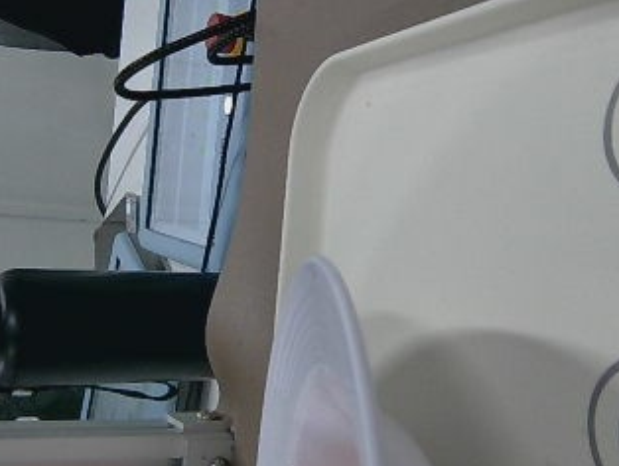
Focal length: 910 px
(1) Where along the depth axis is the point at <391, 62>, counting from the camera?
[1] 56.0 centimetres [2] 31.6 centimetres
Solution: 2
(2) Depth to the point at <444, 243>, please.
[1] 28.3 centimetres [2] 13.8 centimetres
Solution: 1
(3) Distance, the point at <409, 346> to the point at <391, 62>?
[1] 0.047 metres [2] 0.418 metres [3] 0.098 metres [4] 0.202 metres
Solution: 3
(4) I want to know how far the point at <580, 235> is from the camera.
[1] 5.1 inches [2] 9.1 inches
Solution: 2
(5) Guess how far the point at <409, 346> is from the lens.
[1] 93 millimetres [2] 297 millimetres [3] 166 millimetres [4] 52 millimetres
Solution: 2
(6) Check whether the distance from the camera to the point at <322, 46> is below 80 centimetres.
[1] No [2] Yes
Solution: 2
